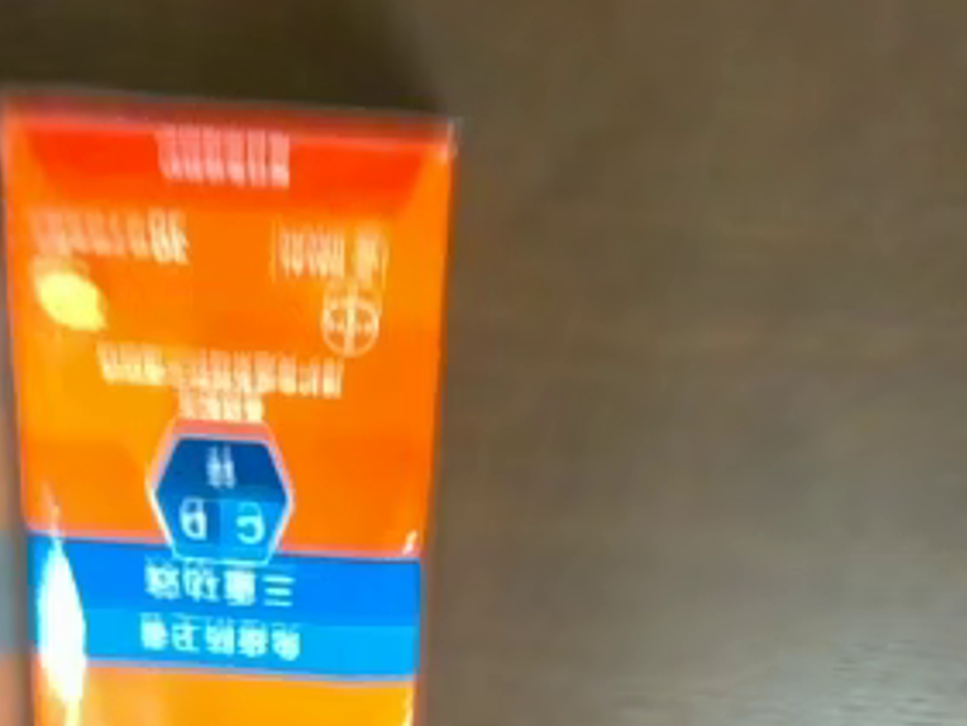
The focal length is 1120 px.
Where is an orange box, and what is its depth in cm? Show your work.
Position in the image: (221, 228)
Edge pixels: (24, 510), (426, 536)
Size in the image = sqrt((426 - 24)^2 + (536 - 510)^2) = 403 px
Real size: about 6.6 cm
Distance from the camera = focal length * real size / size in the image = 1120 * 6.6 / 403 = 18.3 cm
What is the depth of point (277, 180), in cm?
16.8
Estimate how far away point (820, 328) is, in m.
0.21
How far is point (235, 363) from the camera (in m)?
0.18
